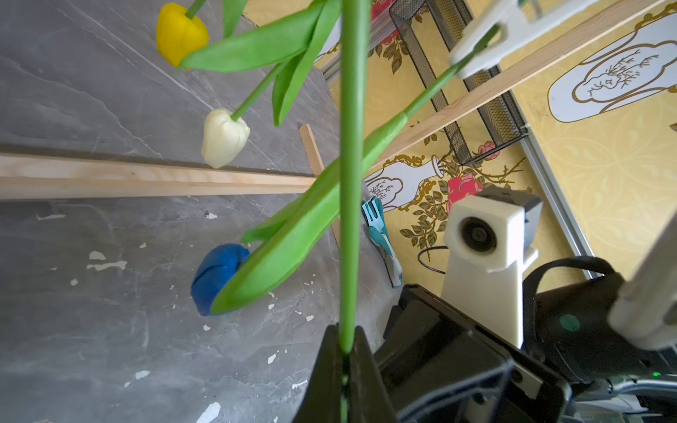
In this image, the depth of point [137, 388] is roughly 181 millimeters.
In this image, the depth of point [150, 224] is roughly 227 millimeters.
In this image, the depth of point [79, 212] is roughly 190 millimeters.
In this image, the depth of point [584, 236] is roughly 518 millimeters.
